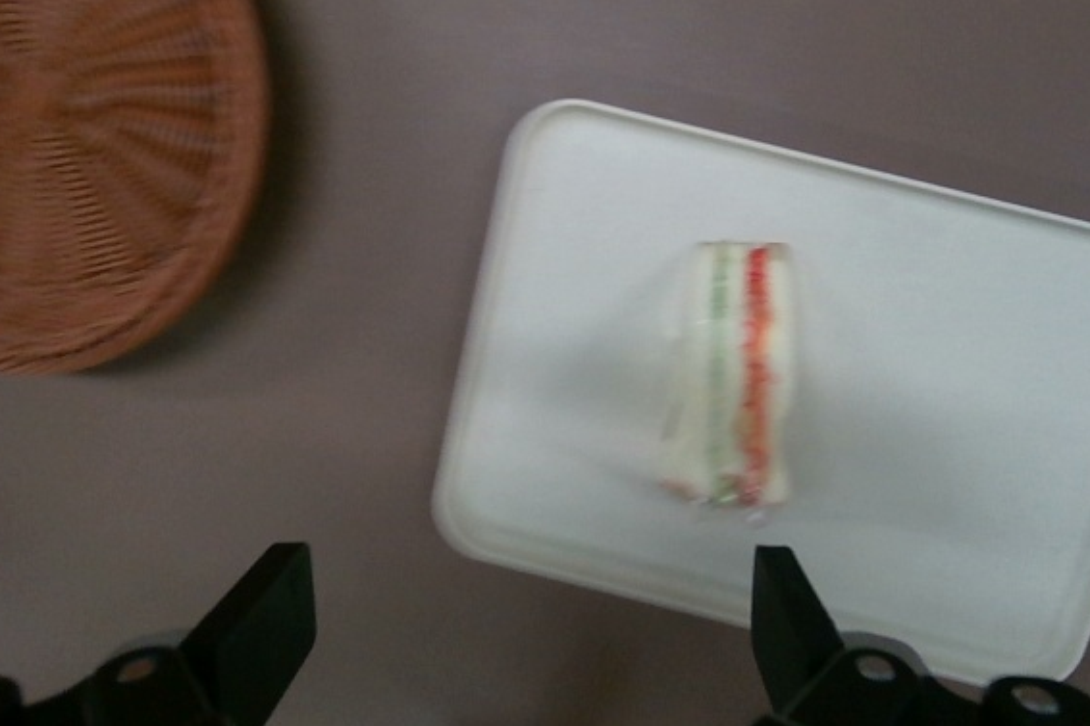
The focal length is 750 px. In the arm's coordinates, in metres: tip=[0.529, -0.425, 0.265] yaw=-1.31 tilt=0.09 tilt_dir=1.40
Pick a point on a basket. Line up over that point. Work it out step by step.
Basket: pixel (120, 83)
Where the gripper would land: (607, 348)
Gap right in the picture ~ -0.263 m
Gap up in the picture ~ 0.149 m
Picture right, in the arm's axes = (cos(yaw), sin(yaw)) = (cos(-1.31), sin(-1.31)) = (0.258, -0.966)
Picture up, in the arm's axes = (-sin(yaw), cos(yaw)) = (0.966, 0.258)
Move = gap right * picture right + gap up * picture up = -0.263 * (0.258, -0.966) + 0.149 * (0.966, 0.258) = (0.076, 0.292) m
New position = tip + move = (0.529, -0.425) + (0.076, 0.292) = (0.605, -0.133) m
Length of the move = sqrt(0.076**2 + 0.292**2) = 0.302 m
Lined up before the move (within 0.02 m)? 0.302 >= 0.02, so no
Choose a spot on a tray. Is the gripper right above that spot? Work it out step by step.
Tray: pixel (998, 357)
Where the gripper would land: (607, 348)
Gap right in the picture ~ 0.213 m
Gap up in the picture ~ -0.005 m
Picture right, in the arm's axes = (cos(yaw), sin(yaw)) = (cos(-1.31), sin(-1.31)) = (0.258, -0.966)
Picture up, in the arm's axes = (-sin(yaw), cos(yaw)) = (0.966, 0.258)
Move = gap right * picture right + gap up * picture up = 0.213 * (0.258, -0.966) + (-0.005) * (0.966, 0.258) = (0.050, -0.207) m
New position = tip + move = (0.529, -0.425) + (0.050, -0.207) = (0.579, -0.632) m
Length of the move = sqrt(0.050**2 + (-0.207)**2) = 0.213 m
Lined up (within 0.02 m)? 0.213 >= 0.02, so no
